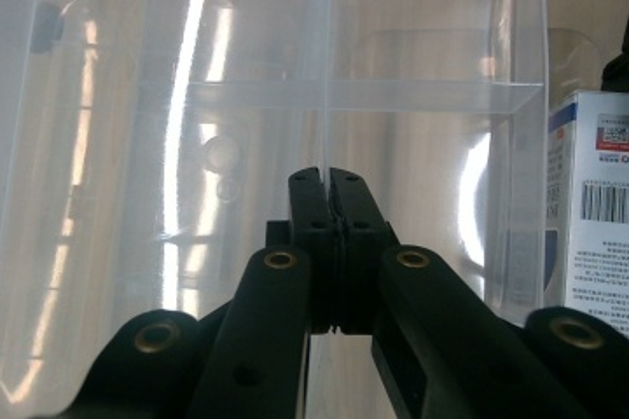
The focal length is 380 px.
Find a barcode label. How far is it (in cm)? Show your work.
Position in the image: (612, 203)
Edges: (610, 219), (611, 185)
Apparent span = sqrt((611 - 610)^2 + (219 - 185)^2) = 34 px
Physical span ≈ 1.6 cm
Distance from the camera = focal length * physical span / apparent span = 380 * 1.6 / 34 = 17.9 cm
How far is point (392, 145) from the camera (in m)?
0.271
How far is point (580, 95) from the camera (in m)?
0.182
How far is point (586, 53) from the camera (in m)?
0.264
